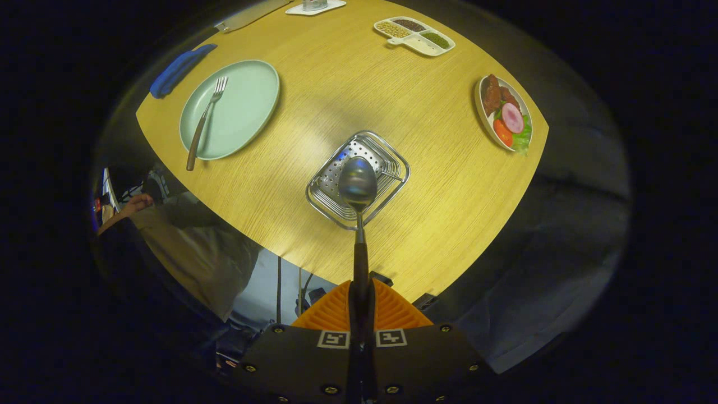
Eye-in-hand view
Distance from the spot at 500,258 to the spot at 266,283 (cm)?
130.4 centimeters
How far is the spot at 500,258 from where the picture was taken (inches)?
17.8 inches
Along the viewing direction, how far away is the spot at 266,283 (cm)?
103.2 centimeters
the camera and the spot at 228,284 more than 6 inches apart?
Yep
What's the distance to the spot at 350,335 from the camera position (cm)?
6.6 centimeters
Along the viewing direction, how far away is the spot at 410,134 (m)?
0.272 meters
